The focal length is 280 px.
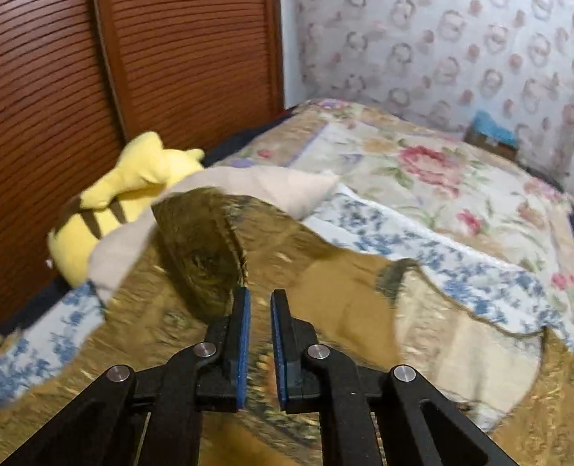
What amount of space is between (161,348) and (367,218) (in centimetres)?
58.4

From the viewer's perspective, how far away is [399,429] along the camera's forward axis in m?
0.054

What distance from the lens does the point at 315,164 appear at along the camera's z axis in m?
0.864

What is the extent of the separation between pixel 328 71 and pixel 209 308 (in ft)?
6.605

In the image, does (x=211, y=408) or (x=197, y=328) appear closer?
(x=211, y=408)

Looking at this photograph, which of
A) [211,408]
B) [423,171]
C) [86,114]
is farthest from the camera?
[423,171]

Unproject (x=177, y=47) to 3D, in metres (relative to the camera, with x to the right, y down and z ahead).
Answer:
(-0.294, -0.523, 0.618)

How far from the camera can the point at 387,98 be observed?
1.677 meters

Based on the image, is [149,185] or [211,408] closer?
[211,408]

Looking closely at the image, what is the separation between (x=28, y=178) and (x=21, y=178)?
2.1 centimetres

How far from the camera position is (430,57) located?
133.4cm

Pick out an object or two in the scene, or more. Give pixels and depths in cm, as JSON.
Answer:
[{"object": "floral bedcover", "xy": [425, 176], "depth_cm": 86.0}, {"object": "yellow plush toy", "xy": [130, 195], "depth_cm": 47.5}, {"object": "golden-brown patterned shirt", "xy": [358, 286], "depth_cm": 23.6}, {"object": "beige pillow", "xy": [256, 184], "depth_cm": 26.8}]

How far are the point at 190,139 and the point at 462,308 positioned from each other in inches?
33.19

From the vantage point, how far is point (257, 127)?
3.301 feet

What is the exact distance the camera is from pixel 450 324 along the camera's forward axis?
0.207 m

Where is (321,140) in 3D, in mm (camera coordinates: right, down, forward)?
(128, -329, 968)

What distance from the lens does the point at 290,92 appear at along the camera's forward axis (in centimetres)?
200.8

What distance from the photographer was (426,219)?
2.313 feet
